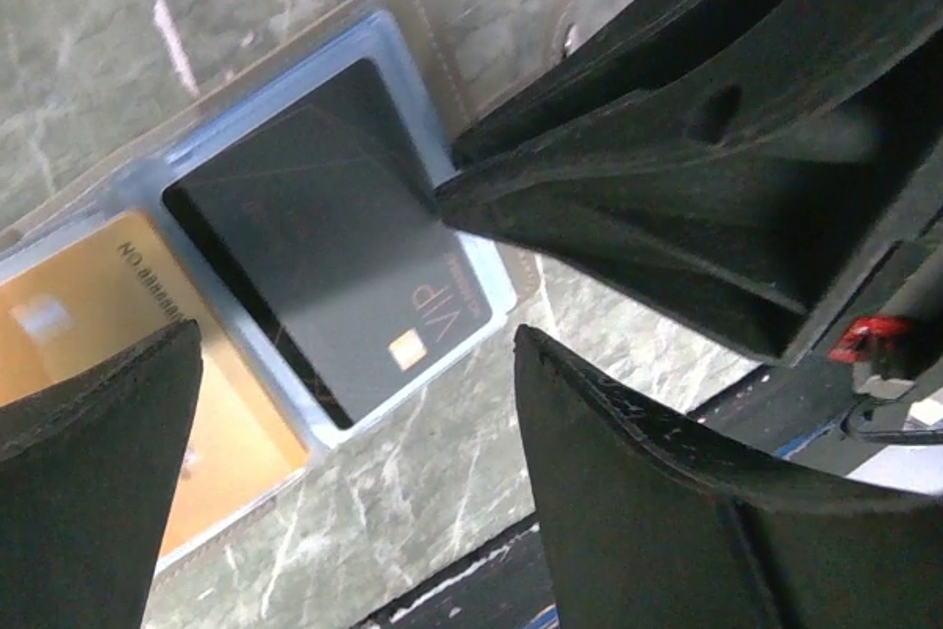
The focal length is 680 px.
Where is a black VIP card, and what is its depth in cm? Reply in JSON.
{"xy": [308, 218], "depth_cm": 15.5}
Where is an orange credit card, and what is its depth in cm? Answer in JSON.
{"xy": [27, 335], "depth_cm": 14.3}
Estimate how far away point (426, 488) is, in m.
0.23
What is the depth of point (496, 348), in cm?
21.5
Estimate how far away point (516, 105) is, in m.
0.15
